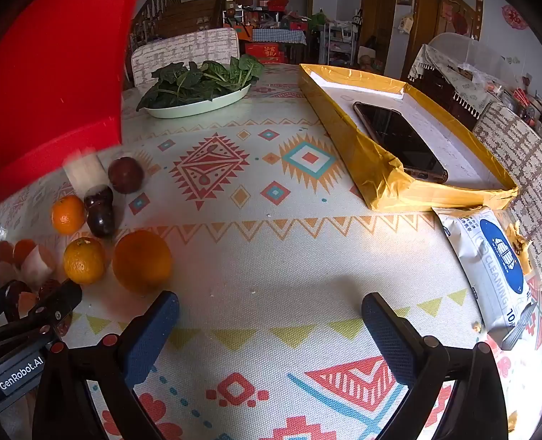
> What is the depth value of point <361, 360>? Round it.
Somewhere near 9cm.
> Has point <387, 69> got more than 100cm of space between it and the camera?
yes
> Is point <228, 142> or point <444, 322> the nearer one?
I'd say point <444, 322>.
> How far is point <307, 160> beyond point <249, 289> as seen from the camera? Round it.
The gap is 7cm.
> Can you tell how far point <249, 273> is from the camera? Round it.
It's about 12cm away.
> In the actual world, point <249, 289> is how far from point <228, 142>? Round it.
~15cm
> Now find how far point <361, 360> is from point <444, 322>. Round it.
Roughly 7cm.
